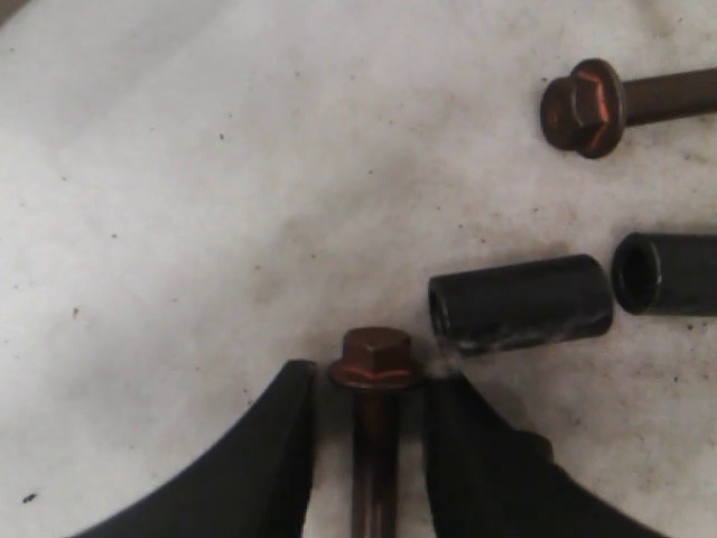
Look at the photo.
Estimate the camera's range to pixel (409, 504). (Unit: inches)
4.9 in
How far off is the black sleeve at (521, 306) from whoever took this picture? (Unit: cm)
11.0 cm
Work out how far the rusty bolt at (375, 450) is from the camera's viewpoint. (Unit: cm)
11.4 cm
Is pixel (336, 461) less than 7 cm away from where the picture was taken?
no
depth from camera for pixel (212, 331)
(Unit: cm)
12.1 cm
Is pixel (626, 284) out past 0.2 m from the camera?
no
